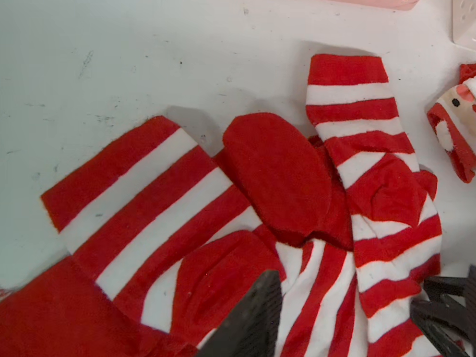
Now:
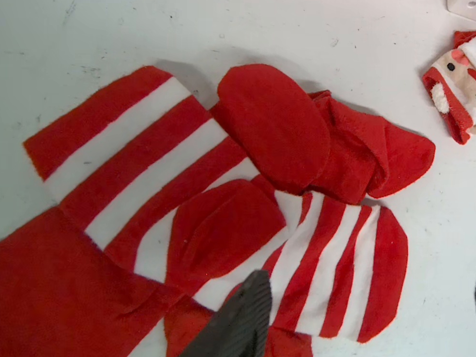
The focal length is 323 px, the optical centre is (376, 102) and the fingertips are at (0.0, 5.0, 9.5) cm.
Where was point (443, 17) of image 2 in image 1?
[449, 49]
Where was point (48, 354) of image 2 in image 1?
out of view
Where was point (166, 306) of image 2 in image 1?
[171, 355]
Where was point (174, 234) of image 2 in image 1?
[179, 286]
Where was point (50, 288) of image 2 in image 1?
[62, 337]
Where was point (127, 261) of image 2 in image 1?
[135, 312]
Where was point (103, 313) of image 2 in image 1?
out of view
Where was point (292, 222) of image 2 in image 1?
[292, 275]
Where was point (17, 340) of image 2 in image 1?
out of view
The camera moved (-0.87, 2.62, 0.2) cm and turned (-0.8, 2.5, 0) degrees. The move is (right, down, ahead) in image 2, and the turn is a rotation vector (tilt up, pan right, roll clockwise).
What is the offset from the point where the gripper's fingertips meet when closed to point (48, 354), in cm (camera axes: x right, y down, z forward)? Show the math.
Match in image 1: out of view, so can't triangulate
Depth ≈ 15.2 cm
Right of the camera ≈ -15.5 cm
Down from the camera ≈ 11.1 cm
Offset = (right, down, depth) − fingertips = (-15.5, 11.1, 15.2) − (0.0, 5.0, 9.5) = (-15.5, 6.1, 5.7) cm
Between the fingers? no
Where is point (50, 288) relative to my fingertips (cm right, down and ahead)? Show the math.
Match in image 1: (62, 337)
Lens distortion: small
With the camera's turn undone = (62, 337) rotated by (0.8, -2.5, 0) degrees = (37, 341)
Parallax in y = 341 − 288 = 53 px
Pixels from centre = 341 − 102 = 239 px
Depth = (focal length × move down − pixels from centre × move ahead) / parallax = (323 × 2.62 − 239 × 0.2) / 53 = (846.26 − 47.8) / 53 = 798.46 / 53 = 15.1 cm
Right of the camera ≈ -15.3 cm
Down from the camera ≈ 8.2 cm
Offset = (right, down, depth) − fingertips = (-15.3, 8.2, 15.1) − (0.0, 5.0, 9.5) = (-15.3, 3.2, 5.6) cm
Between the fingers? no
